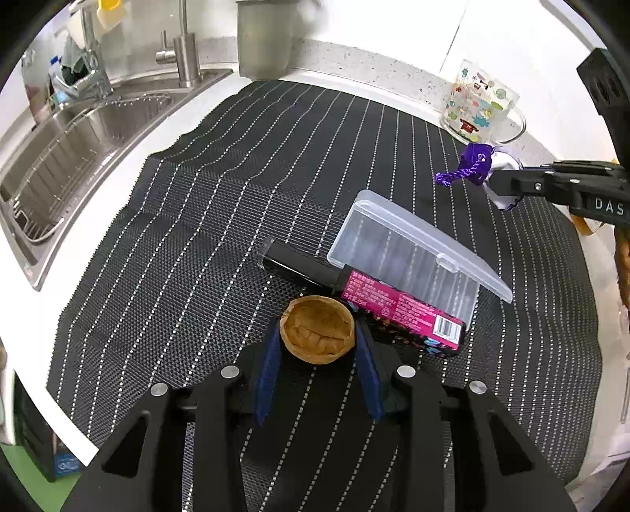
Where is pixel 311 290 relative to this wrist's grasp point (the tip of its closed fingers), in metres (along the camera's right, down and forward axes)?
(-0.003, -0.022, 0.002)

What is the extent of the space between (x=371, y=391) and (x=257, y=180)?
0.148 metres

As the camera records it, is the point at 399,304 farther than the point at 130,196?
No

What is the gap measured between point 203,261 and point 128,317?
0.063 metres

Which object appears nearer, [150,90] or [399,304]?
[399,304]

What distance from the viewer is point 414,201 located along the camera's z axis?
182 mm

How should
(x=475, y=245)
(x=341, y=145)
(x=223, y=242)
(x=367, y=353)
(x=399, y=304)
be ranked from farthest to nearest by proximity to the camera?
(x=341, y=145) > (x=475, y=245) > (x=223, y=242) > (x=399, y=304) > (x=367, y=353)

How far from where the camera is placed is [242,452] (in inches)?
3.68

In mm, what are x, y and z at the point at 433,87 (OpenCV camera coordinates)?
(175, -270, 259)

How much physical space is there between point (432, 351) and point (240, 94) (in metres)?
0.325

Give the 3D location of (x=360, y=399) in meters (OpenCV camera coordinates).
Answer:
(0.023, 0.071, 0.115)

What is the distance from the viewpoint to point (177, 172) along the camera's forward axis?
15.1 cm

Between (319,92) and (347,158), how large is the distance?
0.475 feet

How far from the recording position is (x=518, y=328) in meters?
0.145

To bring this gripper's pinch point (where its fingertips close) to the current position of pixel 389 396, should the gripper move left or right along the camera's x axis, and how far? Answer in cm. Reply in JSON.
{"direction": "right", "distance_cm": 2.4}

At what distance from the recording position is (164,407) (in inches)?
2.19

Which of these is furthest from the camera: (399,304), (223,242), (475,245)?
(475,245)

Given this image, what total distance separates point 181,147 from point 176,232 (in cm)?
9.3

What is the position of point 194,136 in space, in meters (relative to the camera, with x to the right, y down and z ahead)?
(-0.117, -0.124, 0.186)

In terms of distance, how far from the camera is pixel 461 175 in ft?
0.428

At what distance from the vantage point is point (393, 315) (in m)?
0.116

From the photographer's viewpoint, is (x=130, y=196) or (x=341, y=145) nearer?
(x=130, y=196)

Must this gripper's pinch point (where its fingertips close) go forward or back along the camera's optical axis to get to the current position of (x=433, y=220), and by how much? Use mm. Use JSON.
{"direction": "forward", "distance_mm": 46}

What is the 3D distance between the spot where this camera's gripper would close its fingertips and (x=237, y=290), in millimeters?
50

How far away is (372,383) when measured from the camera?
0.078 meters

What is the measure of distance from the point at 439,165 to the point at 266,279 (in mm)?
209

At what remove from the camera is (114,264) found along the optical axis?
126 mm
